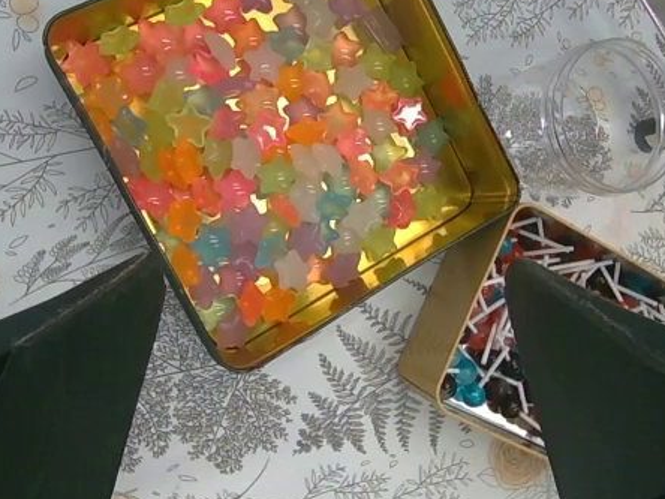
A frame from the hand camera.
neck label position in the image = Not in this picture
star-shaped gummy candies pixel = (268, 141)
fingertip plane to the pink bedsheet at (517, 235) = Not found
